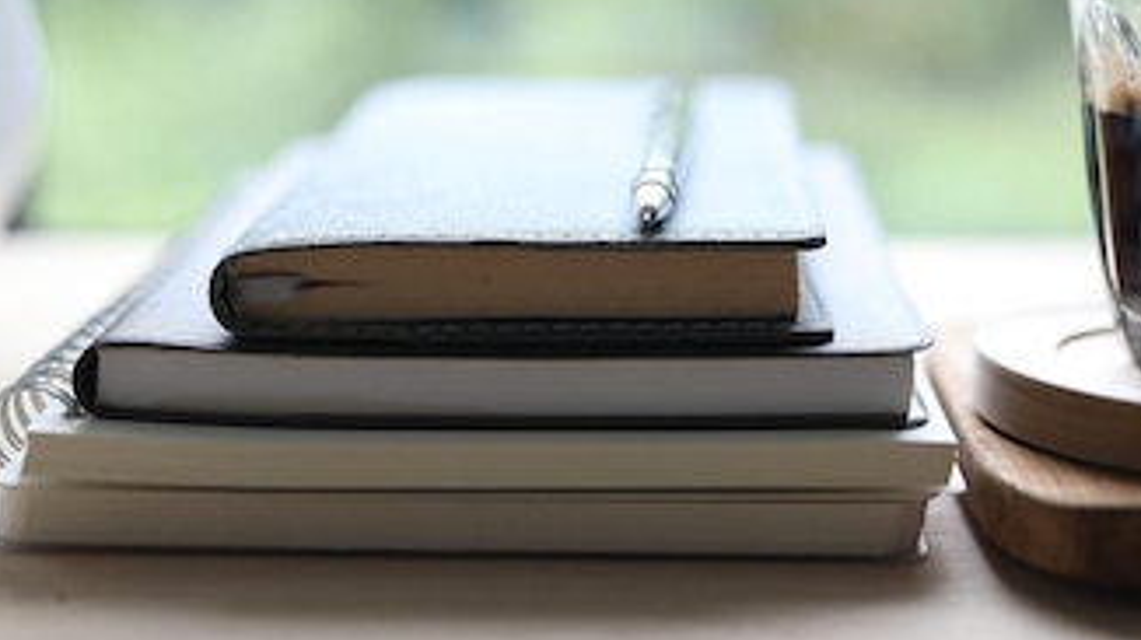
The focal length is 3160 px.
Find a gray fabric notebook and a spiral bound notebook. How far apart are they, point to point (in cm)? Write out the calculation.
Gray fabric notebook: at (533, 211), depth ≈ 57.1 cm
Spiral bound notebook: at (474, 372), depth ≈ 55.0 cm
Gap across the image ≈ 2.8 cm
Depth gap = 57.1 − 55.0 = 2.1 cm
Distance = √(gap across the image² + depth gap²) = √(2.8² + 2.1²) = 3.5 cm
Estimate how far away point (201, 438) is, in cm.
54.3
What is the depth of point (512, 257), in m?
0.549
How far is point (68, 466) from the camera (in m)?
0.544
